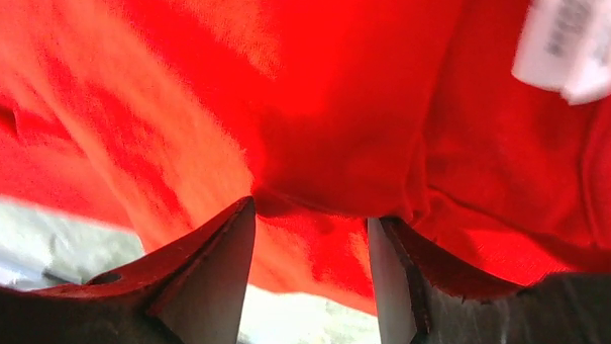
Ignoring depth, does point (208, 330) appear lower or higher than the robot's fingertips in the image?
lower
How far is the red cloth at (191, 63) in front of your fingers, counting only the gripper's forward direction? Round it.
about 0.03 m
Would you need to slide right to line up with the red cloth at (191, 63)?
nope
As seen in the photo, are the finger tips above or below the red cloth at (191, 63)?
below
